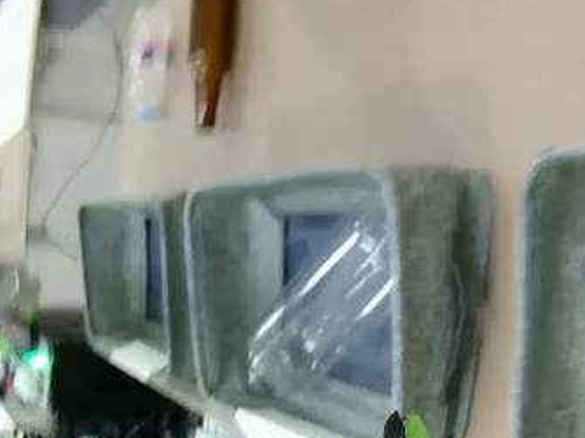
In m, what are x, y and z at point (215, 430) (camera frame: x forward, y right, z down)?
(1.022, -0.124, 0.353)

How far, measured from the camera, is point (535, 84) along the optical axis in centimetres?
44.6

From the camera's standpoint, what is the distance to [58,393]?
2.141 m

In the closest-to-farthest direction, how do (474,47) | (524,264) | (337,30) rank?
(524,264), (474,47), (337,30)

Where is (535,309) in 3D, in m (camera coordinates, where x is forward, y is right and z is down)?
(0.345, 0.140, 0.048)

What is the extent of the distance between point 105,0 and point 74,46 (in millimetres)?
1386

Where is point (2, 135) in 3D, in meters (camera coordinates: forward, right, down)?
(2.136, -1.035, -0.326)

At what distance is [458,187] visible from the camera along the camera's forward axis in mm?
471

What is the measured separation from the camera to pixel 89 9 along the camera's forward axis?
3.829 m

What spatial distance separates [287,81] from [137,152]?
420mm

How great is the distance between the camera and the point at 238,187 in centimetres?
59.8

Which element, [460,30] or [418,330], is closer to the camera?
[418,330]

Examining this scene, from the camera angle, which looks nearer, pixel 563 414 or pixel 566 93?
pixel 563 414

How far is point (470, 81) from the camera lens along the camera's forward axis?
49.8 cm

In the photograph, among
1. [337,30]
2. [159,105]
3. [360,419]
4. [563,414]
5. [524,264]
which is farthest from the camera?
[159,105]

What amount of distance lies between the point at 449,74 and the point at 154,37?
0.565 metres

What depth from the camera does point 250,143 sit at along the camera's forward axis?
75.7 cm

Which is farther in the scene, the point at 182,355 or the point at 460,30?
the point at 182,355

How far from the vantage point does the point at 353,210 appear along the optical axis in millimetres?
592

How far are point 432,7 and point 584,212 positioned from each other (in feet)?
0.821

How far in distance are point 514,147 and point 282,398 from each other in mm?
346

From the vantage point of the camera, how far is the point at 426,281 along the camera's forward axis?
16.98 inches

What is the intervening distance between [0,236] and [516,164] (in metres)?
2.140
